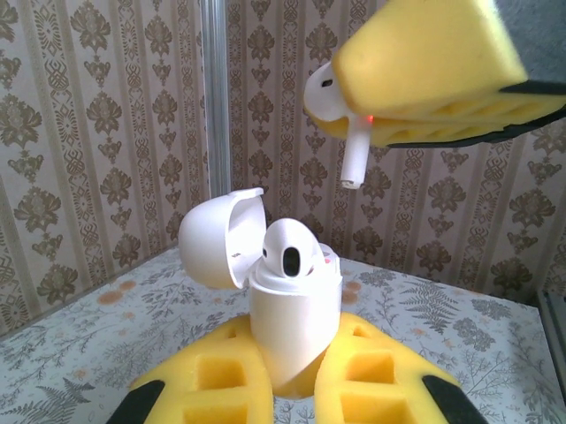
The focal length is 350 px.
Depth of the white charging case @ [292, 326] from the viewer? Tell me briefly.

I'd estimate 69mm.

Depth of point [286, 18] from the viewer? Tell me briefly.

I'd estimate 704mm.

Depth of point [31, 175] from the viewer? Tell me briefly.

I'd estimate 519mm.

